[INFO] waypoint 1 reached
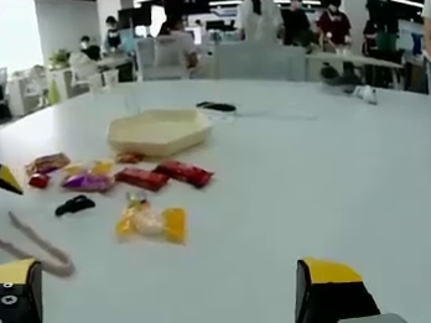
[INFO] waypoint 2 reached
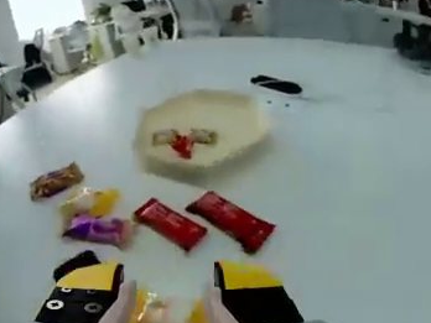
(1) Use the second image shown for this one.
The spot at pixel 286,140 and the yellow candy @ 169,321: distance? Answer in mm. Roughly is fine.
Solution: about 287 mm
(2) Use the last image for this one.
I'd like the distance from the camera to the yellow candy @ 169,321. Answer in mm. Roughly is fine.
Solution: about 170 mm
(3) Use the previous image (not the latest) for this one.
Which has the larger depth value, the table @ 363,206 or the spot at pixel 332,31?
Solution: the spot at pixel 332,31
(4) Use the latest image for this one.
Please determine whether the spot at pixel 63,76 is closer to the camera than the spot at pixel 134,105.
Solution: no
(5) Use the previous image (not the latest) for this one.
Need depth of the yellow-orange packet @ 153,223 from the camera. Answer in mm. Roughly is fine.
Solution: about 265 mm
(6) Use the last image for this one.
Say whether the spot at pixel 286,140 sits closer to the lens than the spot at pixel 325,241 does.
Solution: no
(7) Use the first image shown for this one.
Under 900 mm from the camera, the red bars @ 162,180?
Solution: yes
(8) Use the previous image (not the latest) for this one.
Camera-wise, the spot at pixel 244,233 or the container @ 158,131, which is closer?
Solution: the spot at pixel 244,233
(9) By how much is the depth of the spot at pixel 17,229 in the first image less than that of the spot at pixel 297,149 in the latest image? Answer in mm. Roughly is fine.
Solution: 101 mm
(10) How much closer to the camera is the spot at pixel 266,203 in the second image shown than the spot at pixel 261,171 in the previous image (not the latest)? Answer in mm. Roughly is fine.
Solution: 110 mm
